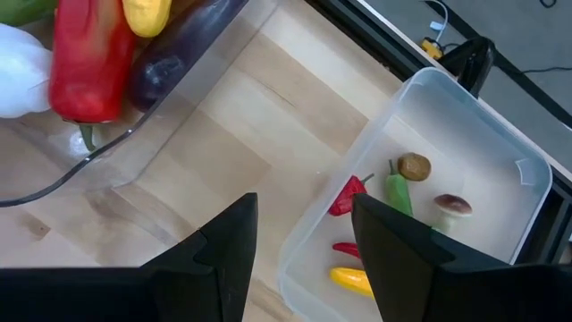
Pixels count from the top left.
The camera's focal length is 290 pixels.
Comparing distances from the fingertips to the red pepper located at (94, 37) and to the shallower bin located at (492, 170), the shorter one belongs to the red pepper.
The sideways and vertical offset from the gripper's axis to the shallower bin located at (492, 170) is 16.8 cm to the right and 4.2 cm down.
